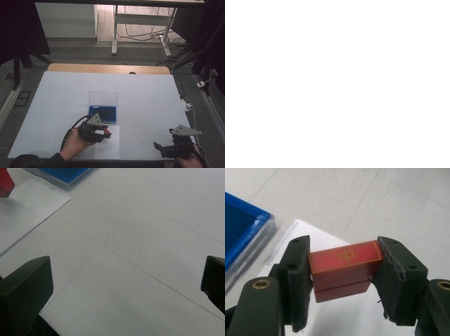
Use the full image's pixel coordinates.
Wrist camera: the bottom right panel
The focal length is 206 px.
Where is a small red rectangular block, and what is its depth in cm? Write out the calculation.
Position in the image: (344, 269)
Edge pixels: (312, 278), (379, 264)
Span in pixels = √((379 − 312)² + (278 − 264)²) = 68 px
Physical span ≈ 2.9 cm
Depth = focal length × physical span ÷ span in pixels = 206 × 2.9 ÷ 68 = 8.8 cm
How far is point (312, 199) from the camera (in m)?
0.198
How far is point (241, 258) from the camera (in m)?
0.152
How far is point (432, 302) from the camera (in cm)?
6.6
